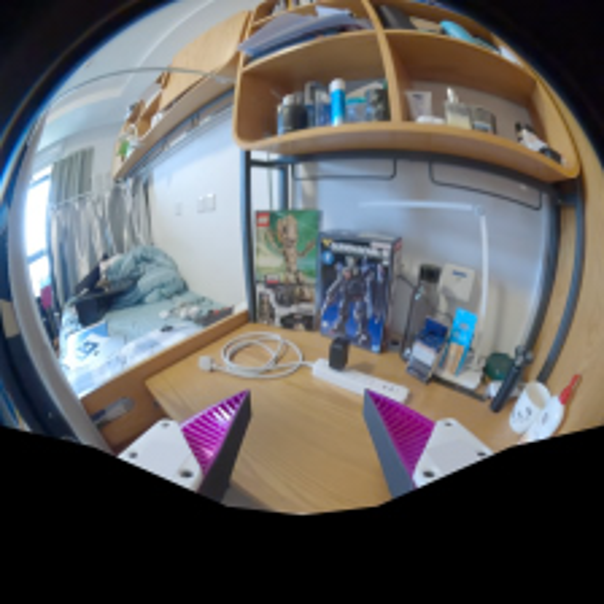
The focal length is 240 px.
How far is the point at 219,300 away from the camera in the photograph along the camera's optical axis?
1260mm

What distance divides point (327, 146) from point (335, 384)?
22.23 inches

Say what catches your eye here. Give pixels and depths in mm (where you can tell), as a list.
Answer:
- white cable (260, 354)
- desk (297, 432): 383 mm
- charger (338, 354): 491 mm

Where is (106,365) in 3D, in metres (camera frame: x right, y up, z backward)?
(-0.654, -0.214, -0.549)

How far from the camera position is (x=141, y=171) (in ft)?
4.620

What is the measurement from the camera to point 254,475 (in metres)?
0.295

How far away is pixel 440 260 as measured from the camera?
1.893ft

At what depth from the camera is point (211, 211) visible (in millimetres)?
1085

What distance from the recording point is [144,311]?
1.173 meters

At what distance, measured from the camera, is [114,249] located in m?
1.796

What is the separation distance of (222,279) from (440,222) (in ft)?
3.386

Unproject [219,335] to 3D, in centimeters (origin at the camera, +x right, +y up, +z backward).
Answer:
(-25.2, -10.5, -68.3)

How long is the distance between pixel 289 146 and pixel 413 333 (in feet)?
1.805

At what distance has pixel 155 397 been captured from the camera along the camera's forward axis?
440 millimetres

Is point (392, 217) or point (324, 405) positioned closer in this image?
point (324, 405)

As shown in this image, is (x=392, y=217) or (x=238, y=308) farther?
(x=238, y=308)

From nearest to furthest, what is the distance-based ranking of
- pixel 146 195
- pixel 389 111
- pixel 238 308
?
pixel 389 111, pixel 238 308, pixel 146 195

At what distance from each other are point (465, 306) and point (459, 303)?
0.021m
